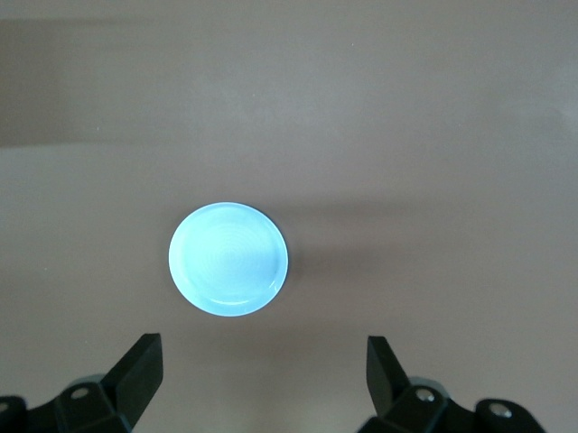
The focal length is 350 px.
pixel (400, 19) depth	19.6 inches
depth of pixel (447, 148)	20.9 inches
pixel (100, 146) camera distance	20.7 inches
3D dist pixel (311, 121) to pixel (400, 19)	7.5 inches
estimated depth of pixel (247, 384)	23.8 inches
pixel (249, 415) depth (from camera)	24.2 inches
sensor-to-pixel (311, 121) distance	20.6 inches
